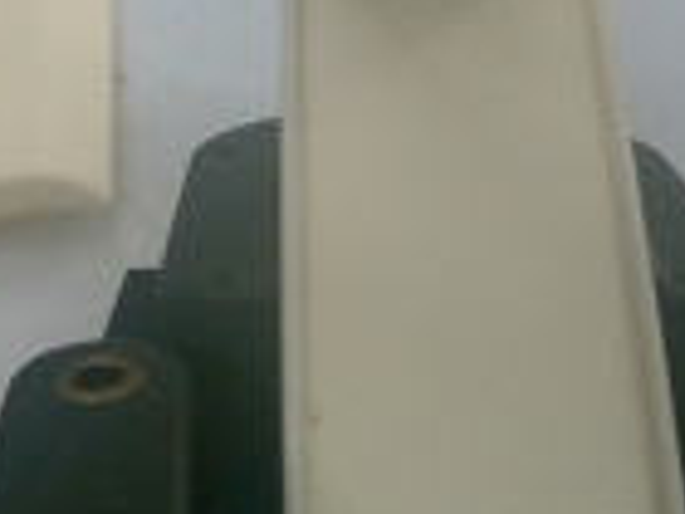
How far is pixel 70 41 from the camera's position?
25.1cm

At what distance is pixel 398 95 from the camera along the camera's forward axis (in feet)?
0.28

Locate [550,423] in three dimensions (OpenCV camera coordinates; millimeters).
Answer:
(14, 11, 73)

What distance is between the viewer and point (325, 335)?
3.00 inches

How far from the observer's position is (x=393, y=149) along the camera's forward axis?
0.08 m

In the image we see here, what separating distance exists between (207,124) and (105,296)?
4.7cm

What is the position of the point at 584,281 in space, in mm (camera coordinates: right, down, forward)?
(18, 2, 78)

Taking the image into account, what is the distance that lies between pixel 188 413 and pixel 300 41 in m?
0.03

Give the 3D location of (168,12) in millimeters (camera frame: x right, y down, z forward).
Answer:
(-42, -59, 256)

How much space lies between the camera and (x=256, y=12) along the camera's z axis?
10.00 inches

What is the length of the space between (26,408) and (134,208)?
0.510ft

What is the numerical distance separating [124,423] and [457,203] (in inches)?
1.15

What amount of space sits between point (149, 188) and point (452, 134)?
15.3cm

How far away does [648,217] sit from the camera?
0.09 metres

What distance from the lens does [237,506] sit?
79 mm

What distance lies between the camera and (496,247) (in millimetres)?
79

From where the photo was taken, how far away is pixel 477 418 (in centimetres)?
7.4
